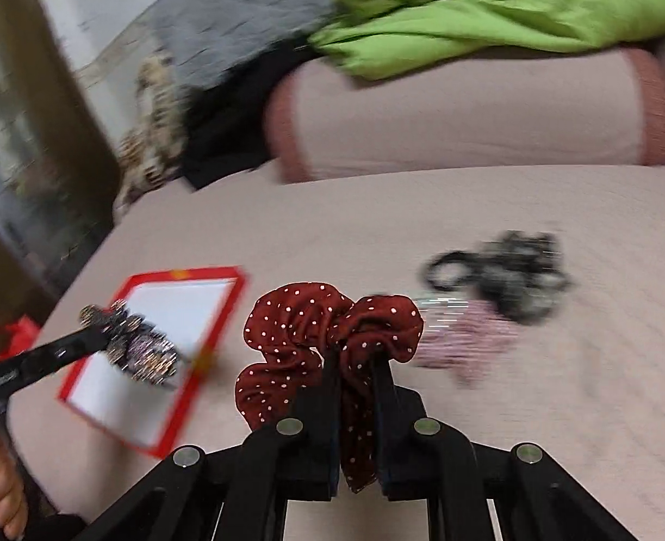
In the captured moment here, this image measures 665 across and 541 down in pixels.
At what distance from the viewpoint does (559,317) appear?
0.841 feet

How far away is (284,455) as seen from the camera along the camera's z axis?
71mm

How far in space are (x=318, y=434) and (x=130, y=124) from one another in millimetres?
1461

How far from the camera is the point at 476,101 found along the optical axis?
17.50 inches

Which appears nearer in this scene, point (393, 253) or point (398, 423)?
point (398, 423)

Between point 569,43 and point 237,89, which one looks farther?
point 237,89

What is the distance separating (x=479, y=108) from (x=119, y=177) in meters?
1.295

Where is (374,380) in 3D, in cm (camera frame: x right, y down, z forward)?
(1.3, 3.4, 10.0)

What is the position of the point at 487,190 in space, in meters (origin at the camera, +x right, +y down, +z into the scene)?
(0.215, -0.112, 0.423)

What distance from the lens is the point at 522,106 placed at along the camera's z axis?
0.415 meters

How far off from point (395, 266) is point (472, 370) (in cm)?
15.4

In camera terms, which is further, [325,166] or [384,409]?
[325,166]

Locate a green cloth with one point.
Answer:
(509, 2)

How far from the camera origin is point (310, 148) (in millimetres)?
603

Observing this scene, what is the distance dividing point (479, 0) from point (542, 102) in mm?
194

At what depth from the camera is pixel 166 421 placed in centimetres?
28.7

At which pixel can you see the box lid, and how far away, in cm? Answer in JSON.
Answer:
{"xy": [185, 311], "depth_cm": 41.9}

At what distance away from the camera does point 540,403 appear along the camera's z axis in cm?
21.1

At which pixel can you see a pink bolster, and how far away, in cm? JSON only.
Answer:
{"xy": [466, 122], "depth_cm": 46.8}

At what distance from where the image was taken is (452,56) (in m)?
0.439
